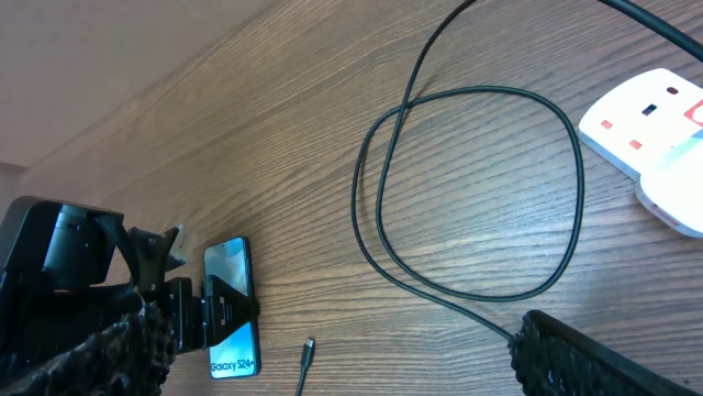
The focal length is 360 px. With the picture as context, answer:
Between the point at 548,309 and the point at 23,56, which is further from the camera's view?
the point at 23,56

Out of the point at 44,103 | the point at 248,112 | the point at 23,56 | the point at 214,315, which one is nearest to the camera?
the point at 214,315

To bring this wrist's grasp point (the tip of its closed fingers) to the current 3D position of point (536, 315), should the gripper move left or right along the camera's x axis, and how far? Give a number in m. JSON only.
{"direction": "right", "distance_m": 0.047}

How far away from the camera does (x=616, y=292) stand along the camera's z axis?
249mm

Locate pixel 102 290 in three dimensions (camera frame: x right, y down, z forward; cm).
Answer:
(-20.5, 7.9, 29.5)

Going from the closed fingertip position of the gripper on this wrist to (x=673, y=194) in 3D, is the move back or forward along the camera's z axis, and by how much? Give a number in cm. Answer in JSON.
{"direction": "forward", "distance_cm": 10.8}

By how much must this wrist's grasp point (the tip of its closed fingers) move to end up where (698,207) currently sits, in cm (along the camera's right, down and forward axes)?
(19.4, -2.9, 10.1)

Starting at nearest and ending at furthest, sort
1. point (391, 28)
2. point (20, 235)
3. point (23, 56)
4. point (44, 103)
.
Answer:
point (20, 235) < point (391, 28) < point (23, 56) < point (44, 103)

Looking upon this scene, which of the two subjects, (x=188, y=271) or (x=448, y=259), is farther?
(x=188, y=271)

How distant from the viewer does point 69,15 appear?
1.568ft

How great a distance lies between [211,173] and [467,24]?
0.367 m

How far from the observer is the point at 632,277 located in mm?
246

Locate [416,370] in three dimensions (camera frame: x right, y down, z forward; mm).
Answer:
(60, 151, 308)

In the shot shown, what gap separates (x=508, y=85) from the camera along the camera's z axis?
314 mm

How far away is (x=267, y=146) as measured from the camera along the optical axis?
45.0 centimetres

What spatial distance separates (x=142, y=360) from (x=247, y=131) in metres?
0.421

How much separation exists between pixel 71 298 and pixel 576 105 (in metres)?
0.423

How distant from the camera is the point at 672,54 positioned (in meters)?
0.258

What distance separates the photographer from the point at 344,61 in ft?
1.357

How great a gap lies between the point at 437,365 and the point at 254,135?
0.341m

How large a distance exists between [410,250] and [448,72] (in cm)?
17.5

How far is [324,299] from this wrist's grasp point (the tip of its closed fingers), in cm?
28.3

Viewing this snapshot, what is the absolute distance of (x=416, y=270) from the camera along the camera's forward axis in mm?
325

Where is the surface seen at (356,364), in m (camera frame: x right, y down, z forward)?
(0.008, 0.159, 0.337)

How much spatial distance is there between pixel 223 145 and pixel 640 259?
46.4 centimetres

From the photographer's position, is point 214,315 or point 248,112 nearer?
point 214,315

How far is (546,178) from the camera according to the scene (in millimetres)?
285
